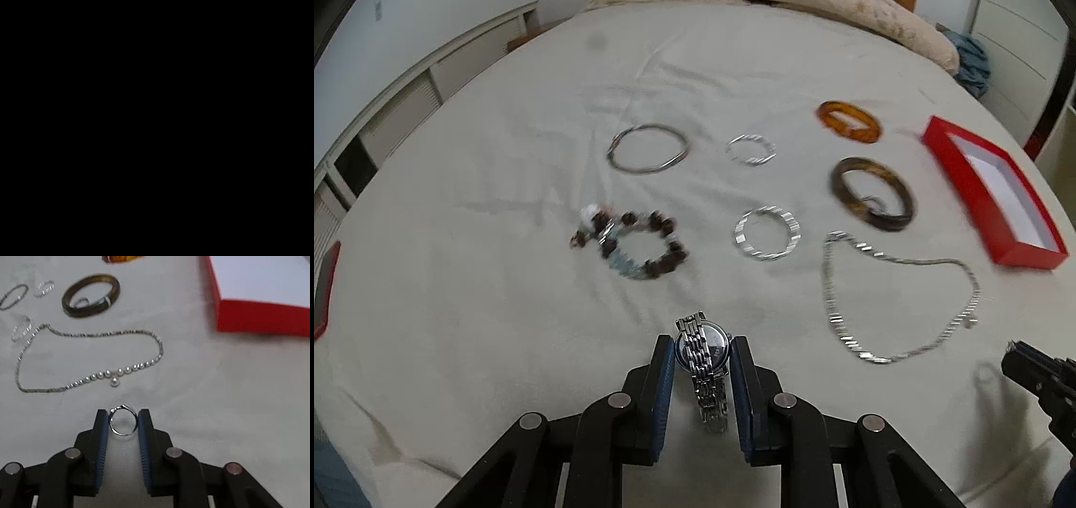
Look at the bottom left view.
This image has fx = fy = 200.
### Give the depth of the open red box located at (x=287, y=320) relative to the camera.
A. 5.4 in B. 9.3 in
A.

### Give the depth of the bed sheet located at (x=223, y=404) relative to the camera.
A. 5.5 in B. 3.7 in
A.

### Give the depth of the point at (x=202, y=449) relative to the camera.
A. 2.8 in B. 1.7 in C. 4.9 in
C.

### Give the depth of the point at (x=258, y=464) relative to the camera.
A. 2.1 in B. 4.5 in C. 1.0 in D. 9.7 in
B.

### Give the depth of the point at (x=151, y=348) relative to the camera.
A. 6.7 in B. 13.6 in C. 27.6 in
A.

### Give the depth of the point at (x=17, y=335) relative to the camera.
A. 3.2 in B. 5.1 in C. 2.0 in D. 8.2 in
D.

